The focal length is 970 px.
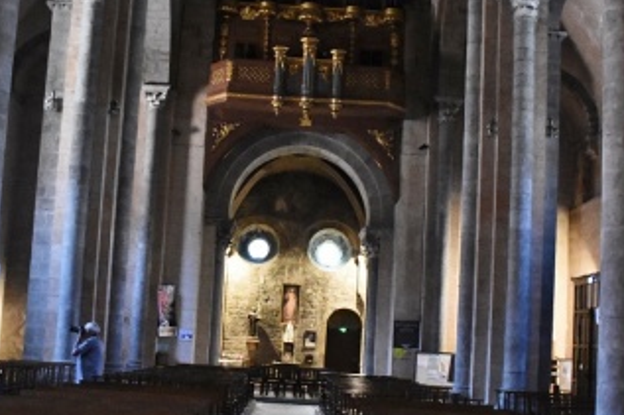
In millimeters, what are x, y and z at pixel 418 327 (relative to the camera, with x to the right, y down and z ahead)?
(3068, 3473, 28125)

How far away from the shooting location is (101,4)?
17.7 m

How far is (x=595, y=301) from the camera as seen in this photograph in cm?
2624

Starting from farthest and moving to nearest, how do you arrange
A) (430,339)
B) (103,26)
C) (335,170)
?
(335,170)
(430,339)
(103,26)

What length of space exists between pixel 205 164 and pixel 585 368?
40.3 ft

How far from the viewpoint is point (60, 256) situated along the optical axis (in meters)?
16.4

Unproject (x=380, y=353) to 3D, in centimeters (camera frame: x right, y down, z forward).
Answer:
(209, 443, 2955)

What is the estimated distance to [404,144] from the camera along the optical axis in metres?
29.5

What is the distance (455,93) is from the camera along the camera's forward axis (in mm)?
27609

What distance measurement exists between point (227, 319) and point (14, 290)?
1239 cm

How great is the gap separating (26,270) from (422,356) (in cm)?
1233

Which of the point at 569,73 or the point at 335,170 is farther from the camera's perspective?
the point at 335,170

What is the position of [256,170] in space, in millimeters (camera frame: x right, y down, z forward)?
(-2050, -1385, 36051)

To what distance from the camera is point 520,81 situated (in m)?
17.0

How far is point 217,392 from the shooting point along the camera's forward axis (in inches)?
523

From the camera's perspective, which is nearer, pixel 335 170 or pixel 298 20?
pixel 298 20

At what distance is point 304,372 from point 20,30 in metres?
13.3

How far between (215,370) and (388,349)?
27.0 feet

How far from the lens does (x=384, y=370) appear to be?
95.5ft

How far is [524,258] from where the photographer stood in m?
16.6

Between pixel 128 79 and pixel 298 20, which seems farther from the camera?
pixel 298 20

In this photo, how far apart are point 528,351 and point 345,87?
13974 mm

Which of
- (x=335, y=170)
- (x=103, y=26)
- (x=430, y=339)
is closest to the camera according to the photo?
(x=103, y=26)
